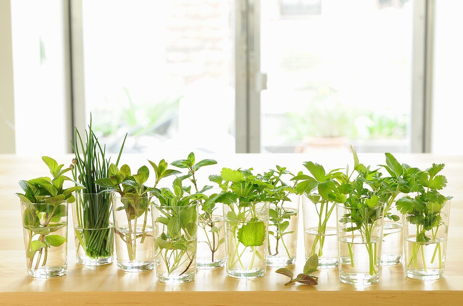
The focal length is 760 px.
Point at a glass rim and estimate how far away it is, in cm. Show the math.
Position in the image: (350, 208)
Edge pixels: (336, 205), (385, 206)
Apparent size = sqrt((385 - 336)**2 + (206 - 205)**2) = 49 px
Physical size ~ 7.3 cm
Distance from the camera = focal length * physical size / apparent size = 760 * 7.3 / 49 = 113.2 cm
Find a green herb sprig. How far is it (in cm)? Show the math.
Position in the image: (45, 209)
Edge pixels: (35, 269), (54, 160)
Apparent size = sqrt((54 - 35)**2 + (269 - 160)**2) = 111 px
Physical size ~ 16.8 cm
Distance from the camera = focal length * physical size / apparent size = 760 * 16.8 / 111 = 115.0 cm
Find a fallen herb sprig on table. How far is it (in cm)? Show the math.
Position in the image: (304, 275)
Edge pixels: (276, 272), (316, 269)
Apparent size = sqrt((316 - 276)**2 + (272 - 269)**2) = 40 px
Physical size ~ 6.1 cm
Distance from the camera = focal length * physical size / apparent size = 760 * 6.1 / 40 = 115.9 cm
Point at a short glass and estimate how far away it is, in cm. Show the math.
Position in the image: (359, 246)
Edge pixels: (359, 284), (360, 209)
Apparent size = sqrt((360 - 359)**2 + (284 - 209)**2) = 75 px
Physical size ~ 11.2 cm
Distance from the camera = focal length * physical size / apparent size = 760 * 11.2 / 75 = 113.5 cm
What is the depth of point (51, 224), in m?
1.163
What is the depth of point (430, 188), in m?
1.150
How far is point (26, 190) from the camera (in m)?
1.149
